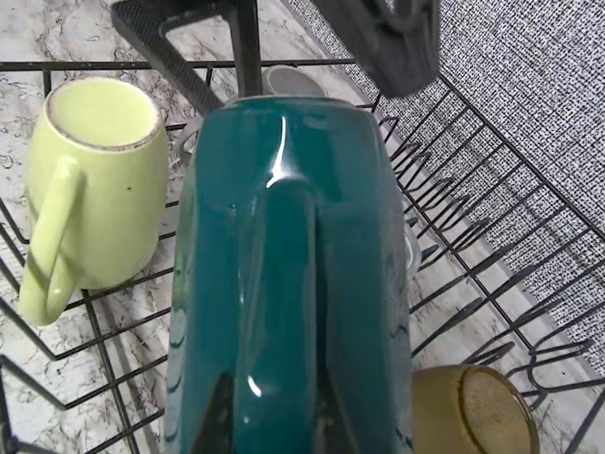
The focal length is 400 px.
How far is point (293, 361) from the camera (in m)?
0.070
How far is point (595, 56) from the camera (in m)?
0.406
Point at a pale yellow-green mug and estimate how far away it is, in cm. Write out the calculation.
Location: (98, 149)
Edges: (89, 288), (103, 78)
Size in the image = sqrt((103 - 89)^2 + (288 - 78)^2) = 210 px
Real size ≈ 11.2 cm
Depth = focal length * real size / size in the image = 400 * 11.2 / 210 = 21.3 cm
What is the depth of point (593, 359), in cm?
42.8
